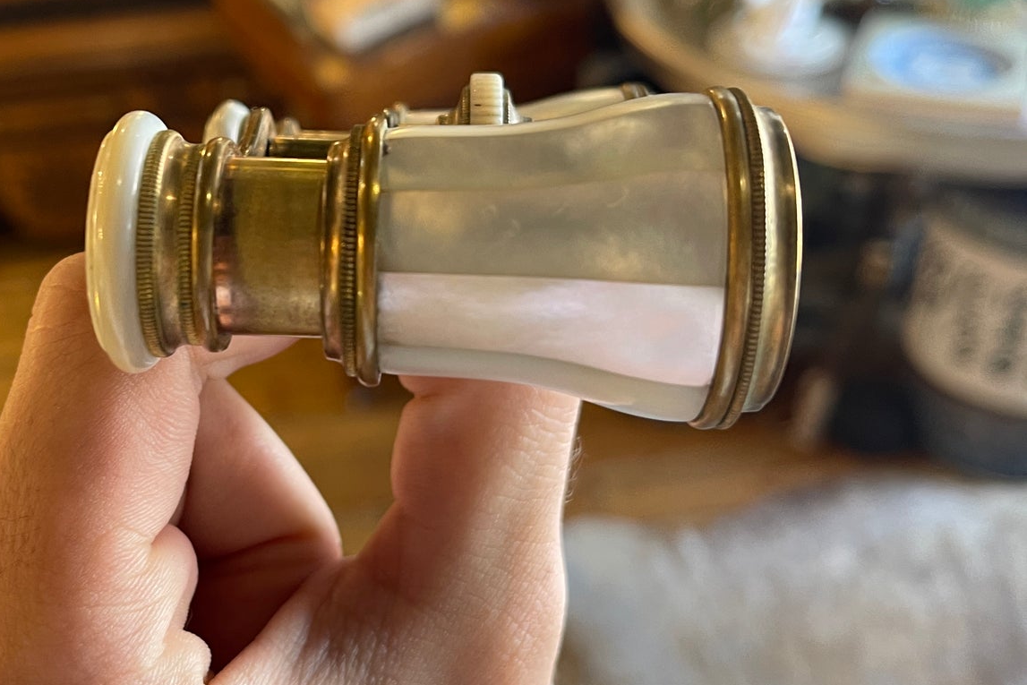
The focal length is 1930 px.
How far does the brass ring at (736, 266) extend at its longest? Answer: ~4.0 cm
depth from camera for the brass ring at (736, 266) Answer: ~22.6 cm
